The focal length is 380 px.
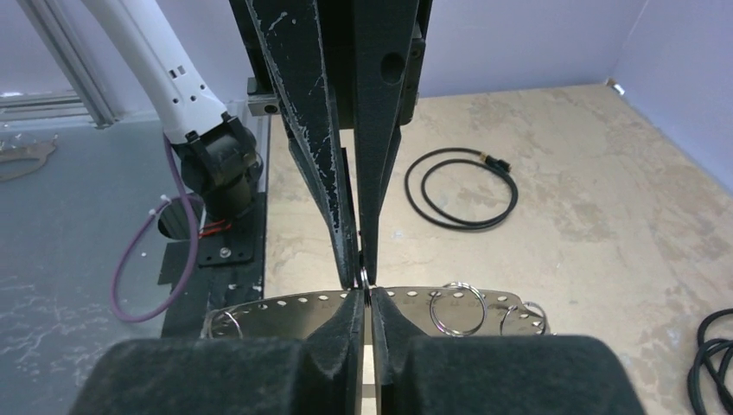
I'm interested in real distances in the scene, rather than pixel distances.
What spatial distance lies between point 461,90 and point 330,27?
0.73 meters

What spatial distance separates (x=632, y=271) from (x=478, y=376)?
1.842 feet

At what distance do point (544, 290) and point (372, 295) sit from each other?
16.11 inches

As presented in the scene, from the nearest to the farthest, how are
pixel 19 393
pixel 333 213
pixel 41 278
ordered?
pixel 333 213 < pixel 19 393 < pixel 41 278

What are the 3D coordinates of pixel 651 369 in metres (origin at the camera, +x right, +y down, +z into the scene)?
(0.299, 0.169, 0.399)

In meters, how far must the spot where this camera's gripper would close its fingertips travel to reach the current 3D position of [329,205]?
0.04

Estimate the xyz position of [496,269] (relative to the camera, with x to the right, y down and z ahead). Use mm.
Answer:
(159, 73, 484)

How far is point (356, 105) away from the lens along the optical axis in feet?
0.41

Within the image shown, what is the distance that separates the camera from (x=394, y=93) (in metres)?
0.12

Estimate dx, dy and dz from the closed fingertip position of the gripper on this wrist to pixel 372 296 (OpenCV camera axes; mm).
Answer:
(1, 1, -29)

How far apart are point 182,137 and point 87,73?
1.266ft

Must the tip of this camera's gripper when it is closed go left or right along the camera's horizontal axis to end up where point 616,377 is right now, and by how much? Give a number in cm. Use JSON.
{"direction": "right", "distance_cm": 2.3}

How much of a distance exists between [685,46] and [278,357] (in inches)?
35.02

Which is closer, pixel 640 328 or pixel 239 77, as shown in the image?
pixel 640 328

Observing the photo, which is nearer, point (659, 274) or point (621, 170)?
point (659, 274)

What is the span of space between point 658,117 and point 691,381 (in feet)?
1.76

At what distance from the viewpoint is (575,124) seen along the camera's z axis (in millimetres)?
700

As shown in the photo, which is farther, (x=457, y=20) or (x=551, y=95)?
(x=551, y=95)

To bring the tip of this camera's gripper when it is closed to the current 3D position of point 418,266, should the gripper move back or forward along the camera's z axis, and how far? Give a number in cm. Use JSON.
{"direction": "forward", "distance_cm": 33.9}

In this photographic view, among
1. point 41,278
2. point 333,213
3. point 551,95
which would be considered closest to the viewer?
point 333,213

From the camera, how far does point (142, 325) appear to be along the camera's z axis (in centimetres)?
42.7

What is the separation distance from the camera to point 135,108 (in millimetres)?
708

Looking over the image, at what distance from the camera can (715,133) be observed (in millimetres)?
619

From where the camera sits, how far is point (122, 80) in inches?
26.32

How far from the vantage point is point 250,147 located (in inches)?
18.27

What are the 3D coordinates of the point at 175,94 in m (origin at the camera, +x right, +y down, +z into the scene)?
(-0.213, -0.126, 0.399)

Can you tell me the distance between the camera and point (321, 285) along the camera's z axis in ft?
1.54
